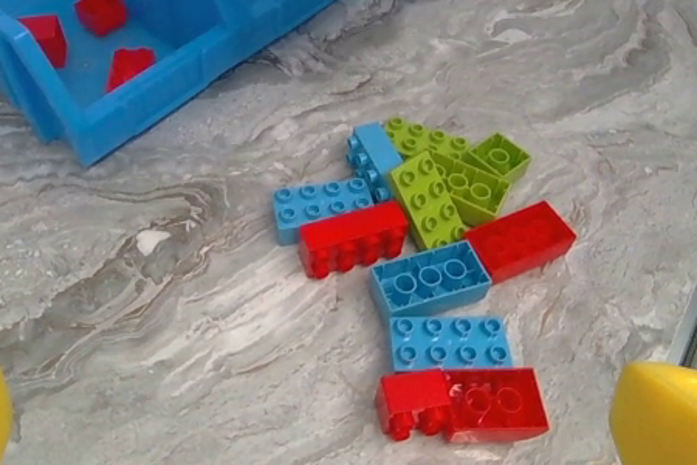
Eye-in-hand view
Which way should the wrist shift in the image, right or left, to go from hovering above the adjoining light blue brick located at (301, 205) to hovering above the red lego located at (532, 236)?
Right
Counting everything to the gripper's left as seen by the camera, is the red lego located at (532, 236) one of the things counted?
No
